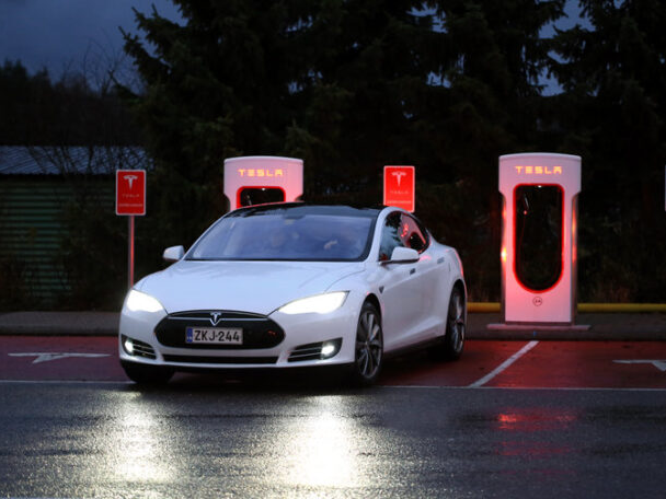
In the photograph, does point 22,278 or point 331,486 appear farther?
point 22,278

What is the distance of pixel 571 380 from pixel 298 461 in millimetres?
4793

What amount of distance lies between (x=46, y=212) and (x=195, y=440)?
22416 mm

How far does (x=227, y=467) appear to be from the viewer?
6.66 m

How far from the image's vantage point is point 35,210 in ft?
95.5

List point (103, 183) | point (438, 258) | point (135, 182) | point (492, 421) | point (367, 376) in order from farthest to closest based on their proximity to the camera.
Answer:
point (103, 183) → point (135, 182) → point (438, 258) → point (367, 376) → point (492, 421)

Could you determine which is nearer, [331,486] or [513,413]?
[331,486]

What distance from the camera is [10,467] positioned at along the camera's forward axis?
667cm

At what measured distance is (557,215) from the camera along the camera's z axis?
24842 millimetres

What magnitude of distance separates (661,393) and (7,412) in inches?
209

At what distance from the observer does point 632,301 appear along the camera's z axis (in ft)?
68.4

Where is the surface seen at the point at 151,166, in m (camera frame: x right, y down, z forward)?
(-3.84, -1.75, 25.10)

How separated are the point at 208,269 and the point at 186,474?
4.28m

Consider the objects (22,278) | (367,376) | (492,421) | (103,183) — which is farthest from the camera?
(103,183)

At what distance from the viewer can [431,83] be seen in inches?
908

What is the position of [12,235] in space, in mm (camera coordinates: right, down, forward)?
(-7726, -330, 28640)

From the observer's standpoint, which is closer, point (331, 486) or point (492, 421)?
point (331, 486)

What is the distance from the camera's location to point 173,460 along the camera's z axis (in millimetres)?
6920

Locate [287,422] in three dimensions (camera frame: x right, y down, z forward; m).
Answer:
(-0.32, 1.22, 8.30)

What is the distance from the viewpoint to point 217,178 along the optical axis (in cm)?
2235

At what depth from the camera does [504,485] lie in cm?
614

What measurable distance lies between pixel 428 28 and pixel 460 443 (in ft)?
57.7

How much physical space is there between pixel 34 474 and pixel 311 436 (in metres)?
1.92
